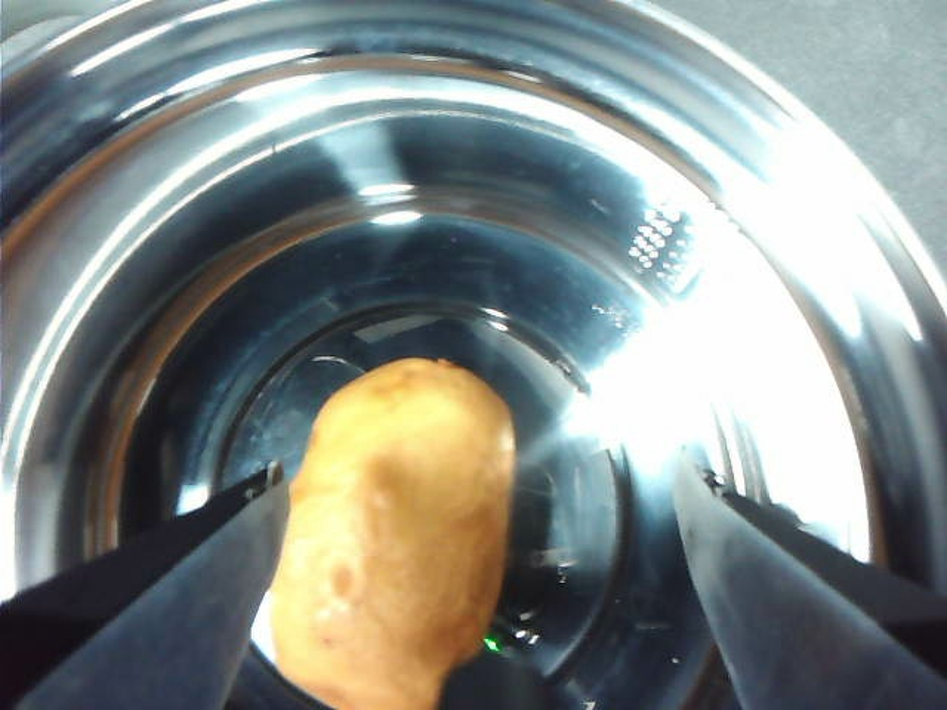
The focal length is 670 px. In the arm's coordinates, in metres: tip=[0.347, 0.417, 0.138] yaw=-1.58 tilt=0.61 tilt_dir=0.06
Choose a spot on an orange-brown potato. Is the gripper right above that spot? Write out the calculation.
Orange-brown potato: at (392, 534)
Going straight down, the gripper lands at: (487, 485)
Error right in the image ~ -0.020 m
Error up in the image ~ -0.010 m
Image right, in the arm's axes = (cos(yaw), sin(yaw)) = (cos(-1.58), sin(-1.58)) = (-0.009, -1.000)
Image up, in the arm's axes = (-sin(yaw), cos(yaw)) = (1.000, -0.009)
Move = error right * image right + error up * image up = -0.020 * (-0.009, -1.000) + (-0.010) * (1.000, -0.009) = (-0.010, 0.020) m
Goal = tip + move = (0.347, 0.417) + (-0.010, 0.020) = (0.337, 0.437) m
Length of the move = sqrt((-0.010)**2 + 0.020**2) = 0.022 m
Lined up (within 0.02 m)? 0.022 >= 0.02, so no
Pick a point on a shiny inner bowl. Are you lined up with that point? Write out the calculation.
Shiny inner bowl: at (446, 178)
Going straight down, the gripper lands at: (487, 485)
Error right in the image ~ -0.014 m
Error up in the image ~ 0.088 m
Image right, in the arm's axes = (cos(yaw), sin(yaw)) = (cos(-1.58), sin(-1.58)) = (-0.009, -1.000)
Image up, in the arm's axes = (-sin(yaw), cos(yaw)) = (1.000, -0.009)
Move = error right * image right + error up * image up = -0.014 * (-0.009, -1.000) + 0.088 * (1.000, -0.009) = (0.088, 0.013) m
Goal = tip + move = (0.347, 0.417) + (0.088, 0.013) = (0.435, 0.430) m
Length of the move = sqrt(0.088**2 + 0.013**2) = 0.089 m
Lined up (within 0.02 m)? 0.089 >= 0.02, so no
